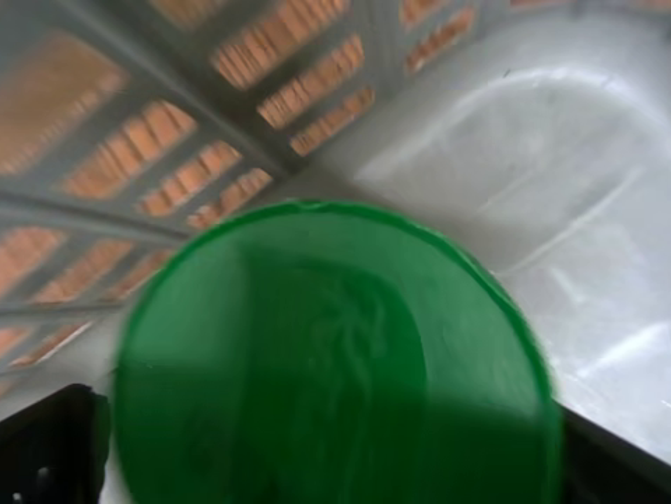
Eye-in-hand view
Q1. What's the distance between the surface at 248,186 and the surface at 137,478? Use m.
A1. 0.080 meters

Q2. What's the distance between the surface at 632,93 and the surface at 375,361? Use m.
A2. 0.119 meters

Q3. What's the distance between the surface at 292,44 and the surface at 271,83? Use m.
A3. 0.010 meters

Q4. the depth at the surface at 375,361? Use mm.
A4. 66 millimeters

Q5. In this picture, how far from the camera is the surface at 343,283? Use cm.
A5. 6.7 centimeters

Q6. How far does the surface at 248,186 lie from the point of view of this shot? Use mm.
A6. 127 millimeters

